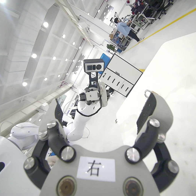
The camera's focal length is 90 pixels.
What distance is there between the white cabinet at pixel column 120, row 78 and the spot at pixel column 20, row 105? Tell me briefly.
Straight line: 15.5 feet.
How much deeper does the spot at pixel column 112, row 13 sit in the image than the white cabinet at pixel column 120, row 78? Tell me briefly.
Roughly 8.5 feet.
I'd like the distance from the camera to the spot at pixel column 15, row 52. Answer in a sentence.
I'd estimate 8.9 feet.
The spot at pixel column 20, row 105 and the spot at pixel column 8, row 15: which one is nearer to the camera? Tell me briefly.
The spot at pixel column 8, row 15, I think.
